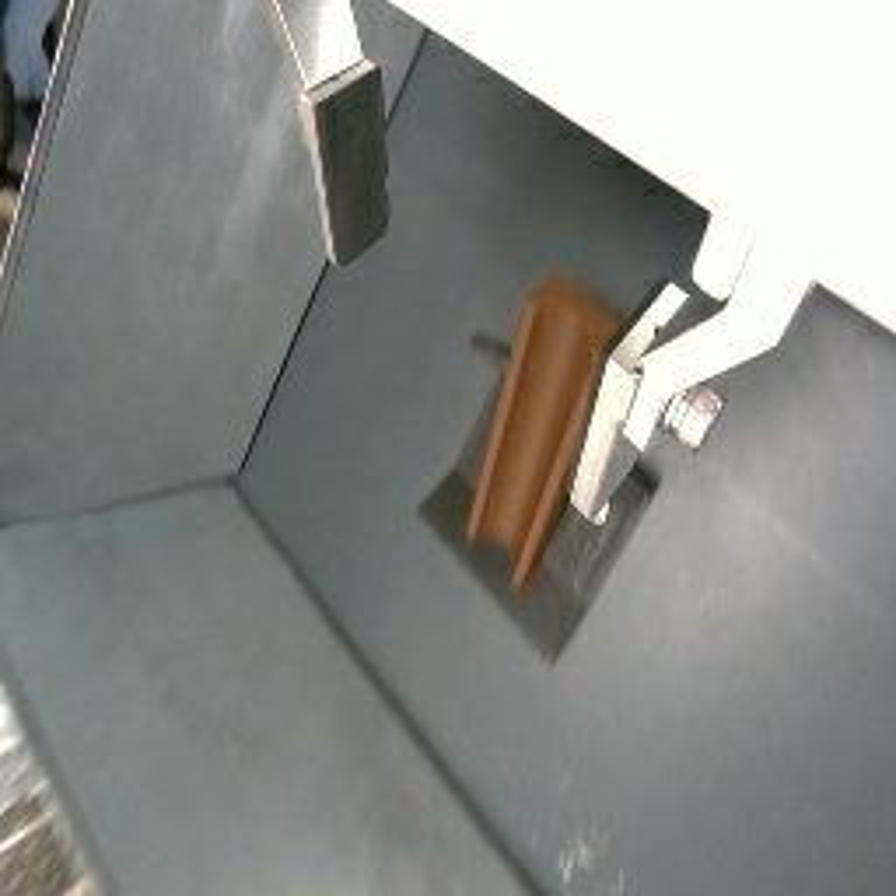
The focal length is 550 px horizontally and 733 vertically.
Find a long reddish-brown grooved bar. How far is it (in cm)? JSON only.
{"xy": [533, 428], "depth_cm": 30.9}
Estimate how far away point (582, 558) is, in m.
0.363
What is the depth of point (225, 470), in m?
0.501
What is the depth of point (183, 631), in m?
0.448
